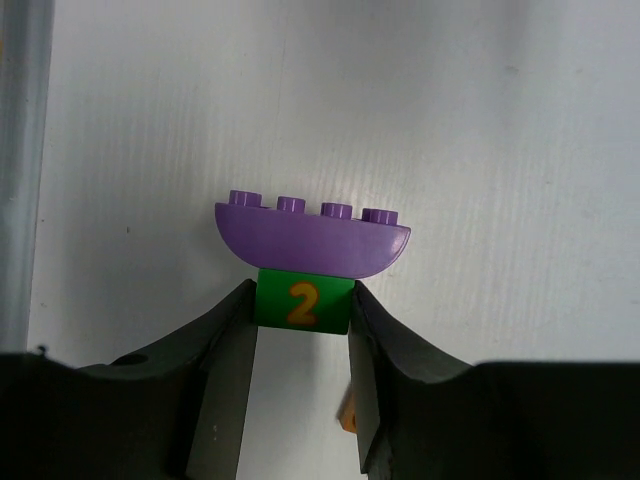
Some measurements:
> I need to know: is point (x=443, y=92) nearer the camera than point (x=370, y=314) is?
no
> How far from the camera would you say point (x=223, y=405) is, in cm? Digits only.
9.2
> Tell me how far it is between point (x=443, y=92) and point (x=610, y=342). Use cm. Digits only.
15.8
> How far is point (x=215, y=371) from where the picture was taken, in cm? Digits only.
8.4
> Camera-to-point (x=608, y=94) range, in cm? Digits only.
19.5
